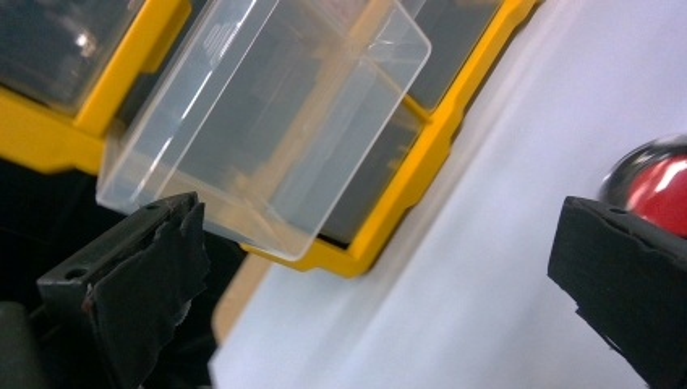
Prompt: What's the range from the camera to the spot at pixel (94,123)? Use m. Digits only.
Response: 0.168

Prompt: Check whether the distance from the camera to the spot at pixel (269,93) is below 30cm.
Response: yes

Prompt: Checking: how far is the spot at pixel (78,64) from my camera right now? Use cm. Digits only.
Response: 16.4

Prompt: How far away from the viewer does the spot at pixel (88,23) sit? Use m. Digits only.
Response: 0.161

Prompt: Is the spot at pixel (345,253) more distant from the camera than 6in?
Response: yes

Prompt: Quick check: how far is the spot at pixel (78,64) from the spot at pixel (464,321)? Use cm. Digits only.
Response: 24.7

